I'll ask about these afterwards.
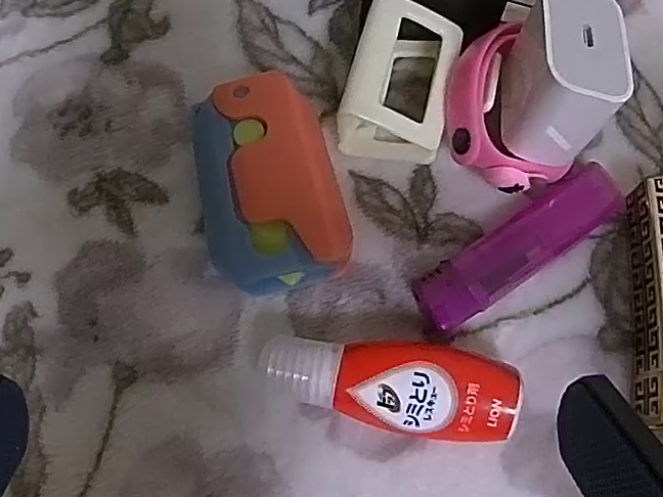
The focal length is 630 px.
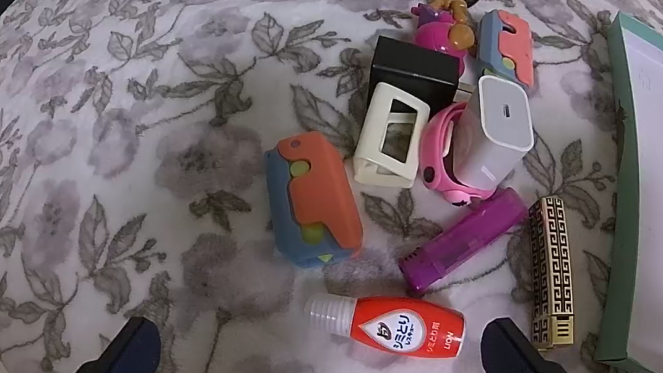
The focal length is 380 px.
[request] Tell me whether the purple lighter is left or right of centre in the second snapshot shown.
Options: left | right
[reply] right
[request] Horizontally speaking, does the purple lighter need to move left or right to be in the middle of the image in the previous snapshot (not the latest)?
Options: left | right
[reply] left
